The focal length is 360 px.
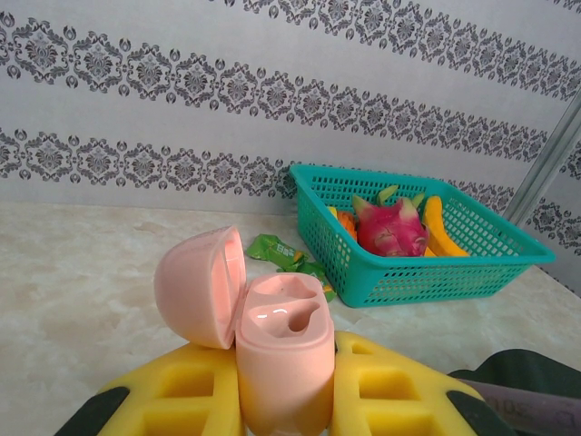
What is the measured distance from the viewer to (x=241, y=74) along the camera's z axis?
0.50 metres

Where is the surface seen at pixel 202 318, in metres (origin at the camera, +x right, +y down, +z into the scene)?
(-0.016, 0.019, 0.070)

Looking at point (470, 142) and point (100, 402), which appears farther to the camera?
point (470, 142)

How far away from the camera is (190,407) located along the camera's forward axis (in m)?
0.06

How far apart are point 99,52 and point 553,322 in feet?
2.49

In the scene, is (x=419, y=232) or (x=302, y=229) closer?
(x=419, y=232)

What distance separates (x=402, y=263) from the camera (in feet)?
1.29

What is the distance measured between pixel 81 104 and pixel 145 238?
0.19 meters

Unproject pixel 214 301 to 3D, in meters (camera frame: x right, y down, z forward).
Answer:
(-0.014, 0.016, 0.070)

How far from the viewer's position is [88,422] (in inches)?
2.19

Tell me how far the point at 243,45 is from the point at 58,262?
0.36 metres

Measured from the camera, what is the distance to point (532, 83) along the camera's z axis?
670mm

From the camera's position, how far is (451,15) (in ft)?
1.81

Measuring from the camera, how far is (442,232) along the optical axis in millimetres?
583

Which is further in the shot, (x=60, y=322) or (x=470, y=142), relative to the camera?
(x=470, y=142)

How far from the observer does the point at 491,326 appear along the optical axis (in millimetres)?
509

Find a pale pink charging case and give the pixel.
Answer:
[277,337]

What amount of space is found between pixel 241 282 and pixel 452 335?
1.552ft
